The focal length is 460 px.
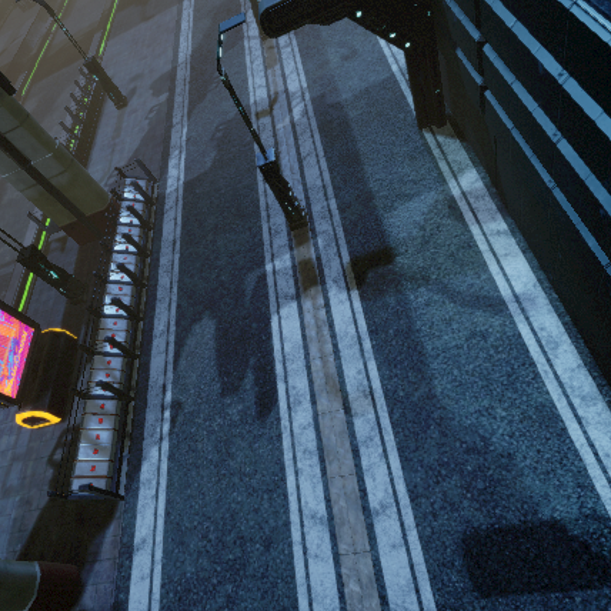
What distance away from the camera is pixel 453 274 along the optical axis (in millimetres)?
10466

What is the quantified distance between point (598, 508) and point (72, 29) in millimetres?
42616

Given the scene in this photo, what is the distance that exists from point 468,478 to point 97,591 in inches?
302

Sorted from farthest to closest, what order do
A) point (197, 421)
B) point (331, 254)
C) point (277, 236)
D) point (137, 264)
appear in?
point (137, 264), point (277, 236), point (331, 254), point (197, 421)

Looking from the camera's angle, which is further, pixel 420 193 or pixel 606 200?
pixel 420 193

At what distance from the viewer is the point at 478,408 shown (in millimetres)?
8976

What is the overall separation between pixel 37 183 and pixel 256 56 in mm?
10596

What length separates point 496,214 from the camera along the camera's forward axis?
10.9m

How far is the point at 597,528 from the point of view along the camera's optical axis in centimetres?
767

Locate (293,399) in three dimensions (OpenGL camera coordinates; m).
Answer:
(-0.33, -2.00, -10.20)

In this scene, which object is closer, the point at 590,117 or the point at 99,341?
the point at 590,117

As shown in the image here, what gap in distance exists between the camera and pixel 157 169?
16.6 m

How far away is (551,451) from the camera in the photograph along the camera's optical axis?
832 cm

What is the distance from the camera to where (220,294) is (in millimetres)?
12380

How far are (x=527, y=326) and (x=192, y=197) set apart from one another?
10634 mm

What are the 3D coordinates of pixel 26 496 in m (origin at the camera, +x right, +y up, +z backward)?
(-7.04, -4.76, -11.16)

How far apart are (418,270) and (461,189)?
2519 mm

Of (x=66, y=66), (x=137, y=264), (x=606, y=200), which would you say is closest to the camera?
(x=606, y=200)

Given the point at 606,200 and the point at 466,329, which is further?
the point at 466,329

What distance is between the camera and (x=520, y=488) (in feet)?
26.9

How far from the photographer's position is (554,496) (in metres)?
8.01

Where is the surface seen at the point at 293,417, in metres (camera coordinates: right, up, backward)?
(-0.32, -2.35, -10.00)

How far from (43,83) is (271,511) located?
108ft
